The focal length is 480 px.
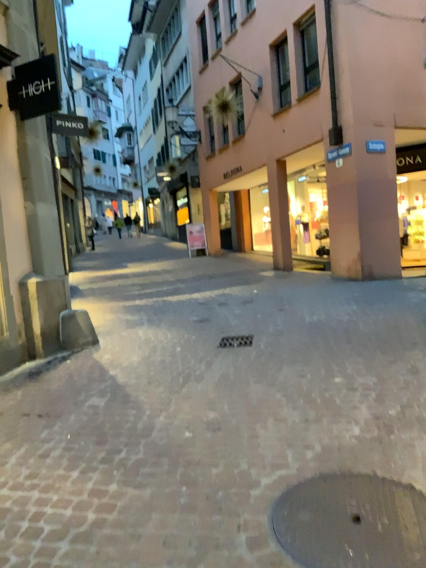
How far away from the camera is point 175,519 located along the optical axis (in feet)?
6.78

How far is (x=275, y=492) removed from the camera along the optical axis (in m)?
2.19

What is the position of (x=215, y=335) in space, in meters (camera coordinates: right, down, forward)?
(0.03, 0.59, 4.89)

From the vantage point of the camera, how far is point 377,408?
2943mm

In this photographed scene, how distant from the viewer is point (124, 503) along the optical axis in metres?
2.23

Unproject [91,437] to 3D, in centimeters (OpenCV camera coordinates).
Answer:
(-75, 99, 294)

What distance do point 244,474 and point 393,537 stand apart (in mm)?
770

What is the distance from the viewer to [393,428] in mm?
2668

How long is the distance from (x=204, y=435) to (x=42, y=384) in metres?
1.80

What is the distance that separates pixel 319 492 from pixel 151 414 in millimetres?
1391

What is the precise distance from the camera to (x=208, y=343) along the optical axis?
4609 mm

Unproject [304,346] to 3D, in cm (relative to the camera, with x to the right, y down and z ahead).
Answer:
(85, 63, 439)

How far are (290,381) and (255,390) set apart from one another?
311 millimetres

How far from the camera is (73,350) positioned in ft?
15.6

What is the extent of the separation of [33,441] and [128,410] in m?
0.64

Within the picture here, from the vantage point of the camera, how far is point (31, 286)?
192 inches

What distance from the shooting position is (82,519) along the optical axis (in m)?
2.13
